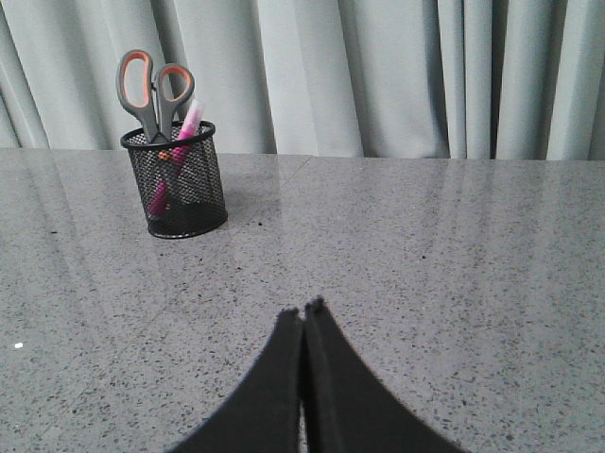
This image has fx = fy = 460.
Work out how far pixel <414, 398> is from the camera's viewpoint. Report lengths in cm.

25.5 cm

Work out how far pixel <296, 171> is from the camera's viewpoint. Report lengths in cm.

60.9 cm

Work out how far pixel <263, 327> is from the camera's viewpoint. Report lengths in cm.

32.0 cm

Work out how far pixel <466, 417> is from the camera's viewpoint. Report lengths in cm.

24.1 cm

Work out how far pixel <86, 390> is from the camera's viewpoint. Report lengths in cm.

28.3 cm

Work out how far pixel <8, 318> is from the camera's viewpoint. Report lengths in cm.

35.7 cm

